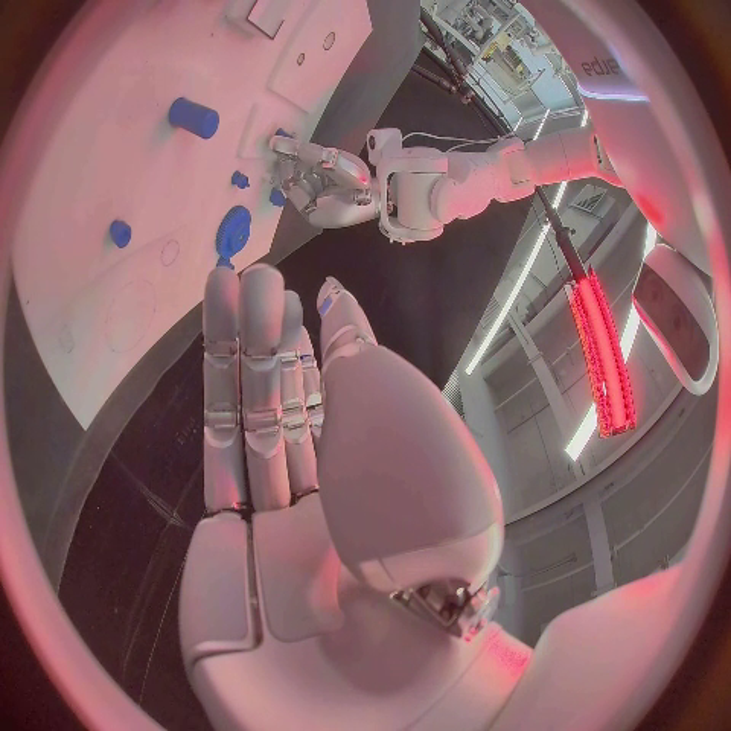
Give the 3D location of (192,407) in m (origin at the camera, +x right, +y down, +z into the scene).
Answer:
(-0.592, 0.121, 0.584)

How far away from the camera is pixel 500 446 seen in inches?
80.50

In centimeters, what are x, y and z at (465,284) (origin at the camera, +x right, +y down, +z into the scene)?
(67.7, -41.2, 116.0)

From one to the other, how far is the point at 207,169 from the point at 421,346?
1.290m

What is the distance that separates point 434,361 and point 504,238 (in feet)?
2.820

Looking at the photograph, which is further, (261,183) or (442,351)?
(442,351)

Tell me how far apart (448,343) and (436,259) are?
450 mm

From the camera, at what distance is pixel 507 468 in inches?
77.04

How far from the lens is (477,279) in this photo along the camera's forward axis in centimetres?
115.4

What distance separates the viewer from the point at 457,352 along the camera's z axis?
1316mm

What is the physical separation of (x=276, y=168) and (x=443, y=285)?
1139 millimetres

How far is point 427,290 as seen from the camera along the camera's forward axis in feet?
3.828

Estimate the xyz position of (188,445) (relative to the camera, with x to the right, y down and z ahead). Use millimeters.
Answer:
(-580, 219, 534)

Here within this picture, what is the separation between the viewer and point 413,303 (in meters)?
1.195

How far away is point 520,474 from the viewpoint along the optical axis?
190.7 centimetres

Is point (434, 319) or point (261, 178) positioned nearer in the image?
point (261, 178)

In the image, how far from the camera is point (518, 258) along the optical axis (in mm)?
2761

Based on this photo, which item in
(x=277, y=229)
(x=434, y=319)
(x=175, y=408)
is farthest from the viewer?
(x=434, y=319)

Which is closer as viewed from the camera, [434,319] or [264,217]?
[264,217]

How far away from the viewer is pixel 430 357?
132.3 cm

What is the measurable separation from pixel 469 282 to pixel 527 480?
2.106 meters

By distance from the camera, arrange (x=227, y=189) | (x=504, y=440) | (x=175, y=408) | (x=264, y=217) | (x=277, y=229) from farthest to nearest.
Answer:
(x=504, y=440) > (x=175, y=408) > (x=277, y=229) > (x=264, y=217) > (x=227, y=189)

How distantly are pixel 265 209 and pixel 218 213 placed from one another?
0.118m
